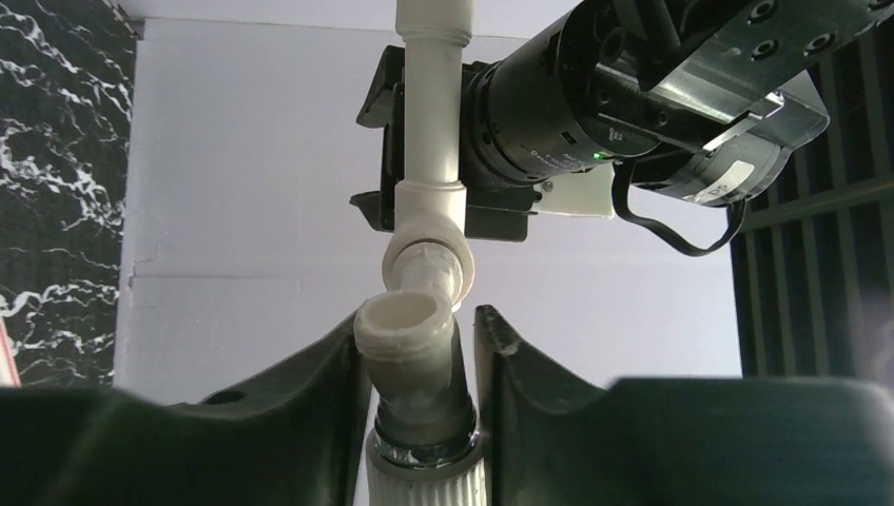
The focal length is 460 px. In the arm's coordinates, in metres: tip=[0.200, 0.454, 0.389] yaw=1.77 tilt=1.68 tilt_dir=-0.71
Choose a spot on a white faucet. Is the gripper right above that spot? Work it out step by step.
White faucet: pixel (411, 369)
Going straight down, the gripper lands: left of the image
Error right in the image ≈ 0.053 m
Error up in the image ≈ -0.007 m
Image right, in the arm's axes = (cos(yaw), sin(yaw)) = (cos(1.77), sin(1.77)) = (-0.198, 0.980)
Image up, in the arm's axes = (-sin(yaw), cos(yaw)) = (-0.980, -0.198)
Move = error right · image right + error up · image up = 0.053 · (-0.198, 0.980) + (-0.007) · (-0.980, -0.198) = (-0.004, 0.053) m
New position = tip + move = (0.200, 0.454) + (-0.004, 0.053) = (0.196, 0.507) m
Length of the move = √((-0.004)² + 0.053²) = 0.053 m
Lined up (within 0.02 m)? 0.053 ≥ 0.02, so no
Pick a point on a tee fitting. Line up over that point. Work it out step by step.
Tee fitting: pixel (427, 216)
Going straight down, the gripper lands: left of the image
Error right in the image ≈ -0.051 m, ignoring height (the point only appears right of the landing spot because of the viewpoint)
Error up in the image ≈ -0.024 m
Image right, in the arm's axes = (cos(yaw), sin(yaw)) = (cos(1.77), sin(1.77)) = (-0.198, 0.980)
Image up, in the arm's axes = (-sin(yaw), cos(yaw)) = (-0.980, -0.198)
Move = error right · image right + error up · image up = -0.051 · (-0.198, 0.980) + (-0.024) · (-0.980, -0.198) = (0.034, -0.045) m
New position = tip + move = (0.200, 0.454) + (0.034, -0.045) = (0.234, 0.409) m
Length of the move = √(0.034² + (-0.045)²) = 0.056 m
Already lined up (within 0.02 m)? 0.056 ≥ 0.02, so no
